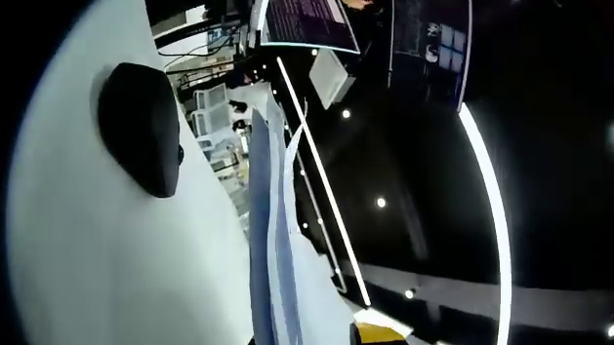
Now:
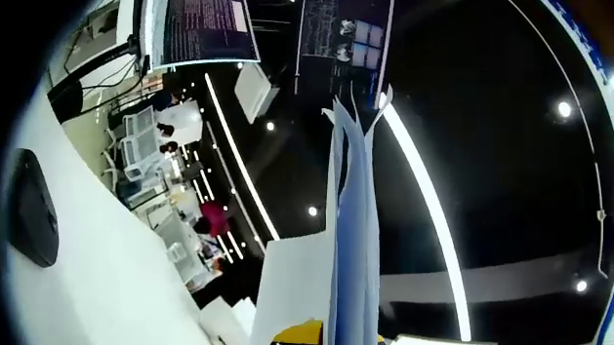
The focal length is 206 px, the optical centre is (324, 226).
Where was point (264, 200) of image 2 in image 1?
[332, 184]
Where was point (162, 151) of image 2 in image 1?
[234, 126]
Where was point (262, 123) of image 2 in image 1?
[337, 110]
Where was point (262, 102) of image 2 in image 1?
[338, 90]
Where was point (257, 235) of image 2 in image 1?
[320, 218]
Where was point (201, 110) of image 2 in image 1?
[274, 92]
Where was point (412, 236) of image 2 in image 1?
[473, 242]
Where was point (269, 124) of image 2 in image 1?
[345, 111]
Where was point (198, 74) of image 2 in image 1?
[270, 57]
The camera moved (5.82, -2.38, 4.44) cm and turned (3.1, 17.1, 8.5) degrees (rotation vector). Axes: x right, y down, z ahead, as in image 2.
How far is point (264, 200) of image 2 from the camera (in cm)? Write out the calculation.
Match in image 1: (332, 184)
Lens distortion: small
Corrected for the turn = (332, 184) rotated by (-3.1, -17.1, -8.5) degrees = (264, 198)
Parallax in y = 198 - 200 = -2 px, too small to triangulate
Estimated depth ~ 443.4 cm
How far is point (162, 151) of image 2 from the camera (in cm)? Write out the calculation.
Match in image 1: (234, 126)
Lens distortion: too large to triangulate
Estimated depth ~ 202.6 cm
